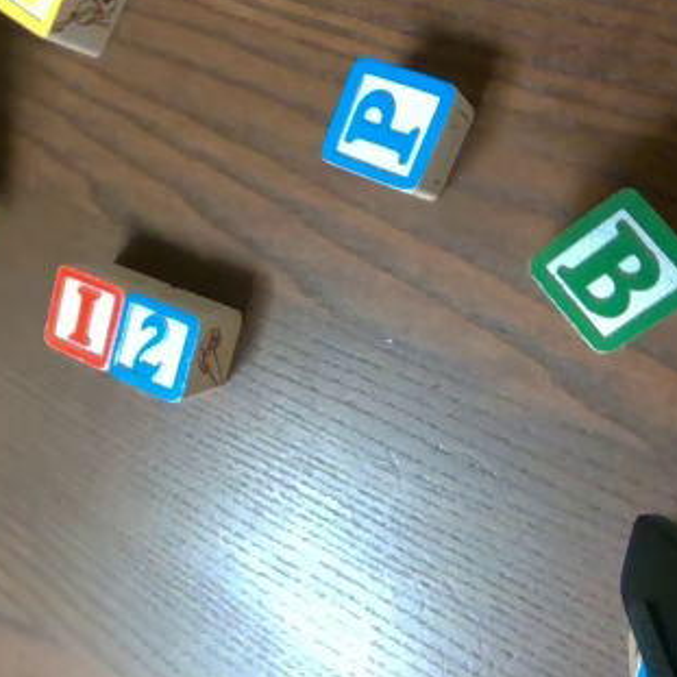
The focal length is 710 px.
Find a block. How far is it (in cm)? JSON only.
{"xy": [617, 273], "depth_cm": 16.8}
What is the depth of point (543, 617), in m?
0.213
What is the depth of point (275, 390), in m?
0.246
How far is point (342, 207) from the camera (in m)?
0.228
